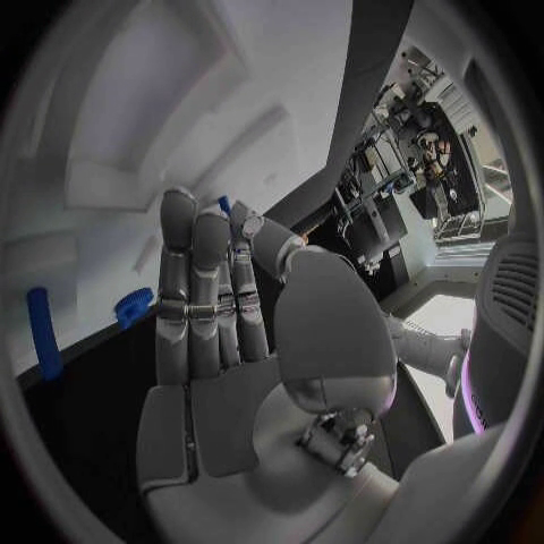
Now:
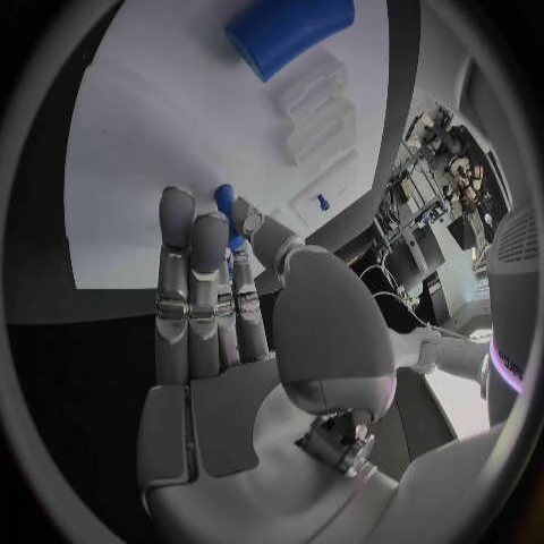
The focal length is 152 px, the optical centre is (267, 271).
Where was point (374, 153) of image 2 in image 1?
[330, 116]
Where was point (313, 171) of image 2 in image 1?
[191, 168]
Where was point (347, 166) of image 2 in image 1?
[274, 139]
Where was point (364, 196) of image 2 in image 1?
[317, 175]
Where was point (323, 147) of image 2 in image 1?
[188, 119]
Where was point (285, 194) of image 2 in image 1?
[153, 219]
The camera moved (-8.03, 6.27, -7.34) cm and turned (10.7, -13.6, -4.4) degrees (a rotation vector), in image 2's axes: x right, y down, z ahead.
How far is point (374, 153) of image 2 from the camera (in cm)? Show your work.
In image 1: (330, 116)
Lens distortion: too large to triangulate
Depth by eye ≈ 18.4 cm
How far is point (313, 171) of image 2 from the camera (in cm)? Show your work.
In image 1: (191, 168)
Lens distortion: too large to triangulate
Depth by eye ≈ 17.1 cm
